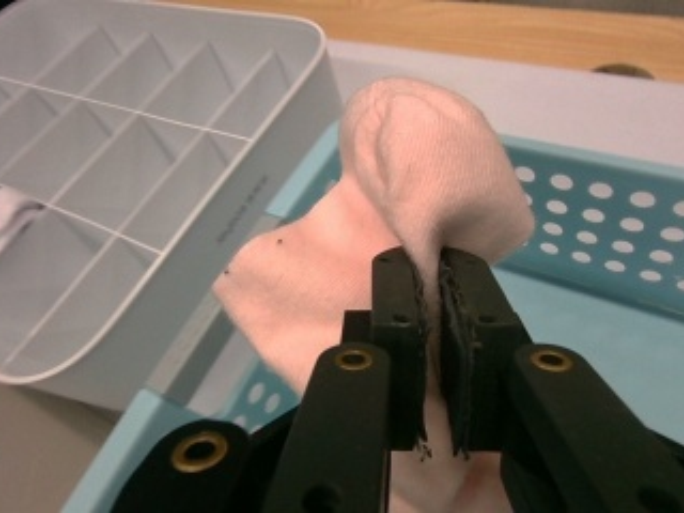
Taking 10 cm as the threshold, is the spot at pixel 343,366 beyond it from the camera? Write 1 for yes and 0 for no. 0
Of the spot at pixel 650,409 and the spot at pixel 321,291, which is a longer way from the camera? spot at pixel 650,409
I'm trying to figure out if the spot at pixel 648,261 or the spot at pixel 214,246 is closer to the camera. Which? spot at pixel 648,261
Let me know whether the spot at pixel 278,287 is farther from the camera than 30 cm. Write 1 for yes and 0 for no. 0
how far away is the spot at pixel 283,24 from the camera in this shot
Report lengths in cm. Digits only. 28.9
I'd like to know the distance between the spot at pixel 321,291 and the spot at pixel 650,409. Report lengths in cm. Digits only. 16.6
